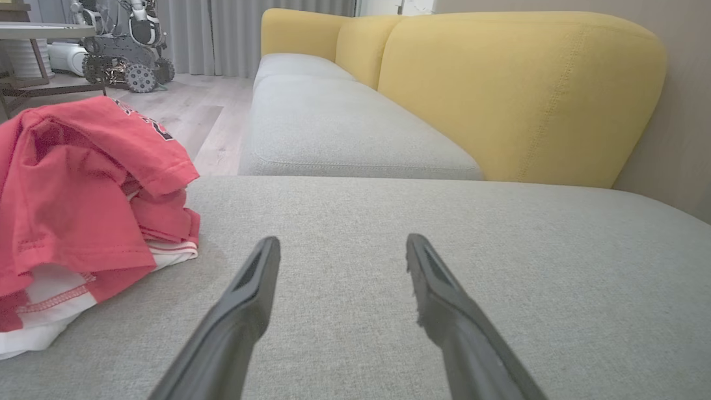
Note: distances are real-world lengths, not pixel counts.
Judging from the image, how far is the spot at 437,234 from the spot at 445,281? 29.2 centimeters
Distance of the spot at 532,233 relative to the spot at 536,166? 40.6 centimeters
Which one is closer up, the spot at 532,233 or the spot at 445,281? The spot at 445,281
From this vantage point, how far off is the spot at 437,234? 36.6 centimeters
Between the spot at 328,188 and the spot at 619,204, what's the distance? 49.8 centimeters
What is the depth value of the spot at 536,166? 73.4 centimeters
